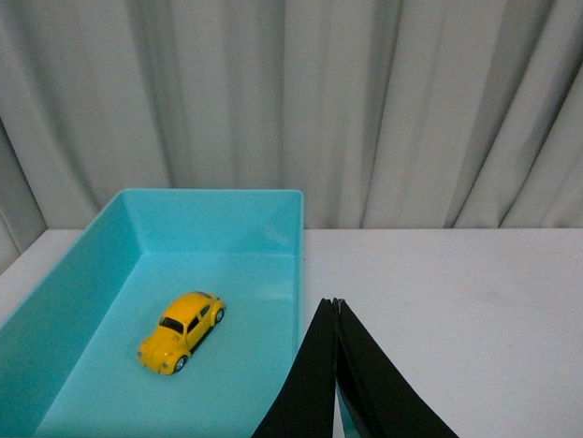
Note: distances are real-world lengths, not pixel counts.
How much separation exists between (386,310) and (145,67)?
0.410 metres

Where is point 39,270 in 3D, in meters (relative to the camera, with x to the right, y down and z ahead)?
(-0.348, 0.070, 0.511)

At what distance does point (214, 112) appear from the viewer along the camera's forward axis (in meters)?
0.475

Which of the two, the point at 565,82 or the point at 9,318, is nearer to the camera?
the point at 9,318

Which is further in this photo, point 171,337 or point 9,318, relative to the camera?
point 171,337

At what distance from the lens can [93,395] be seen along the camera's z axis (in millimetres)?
347

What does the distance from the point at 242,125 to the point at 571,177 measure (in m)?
0.477

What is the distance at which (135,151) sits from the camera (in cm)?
49.4

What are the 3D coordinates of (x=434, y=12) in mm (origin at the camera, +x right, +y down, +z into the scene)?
(155, -223, 402)

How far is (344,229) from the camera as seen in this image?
1.983ft

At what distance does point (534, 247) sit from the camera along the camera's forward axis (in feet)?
1.856

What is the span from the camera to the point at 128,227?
0.494m

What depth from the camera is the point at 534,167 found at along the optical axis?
1.747 feet

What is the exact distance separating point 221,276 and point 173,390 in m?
0.170

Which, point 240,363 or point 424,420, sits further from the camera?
point 240,363

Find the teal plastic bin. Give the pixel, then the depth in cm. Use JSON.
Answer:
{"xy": [271, 234], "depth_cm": 51.3}

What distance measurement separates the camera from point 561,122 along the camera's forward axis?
48.8cm

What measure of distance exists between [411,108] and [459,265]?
23.2 cm
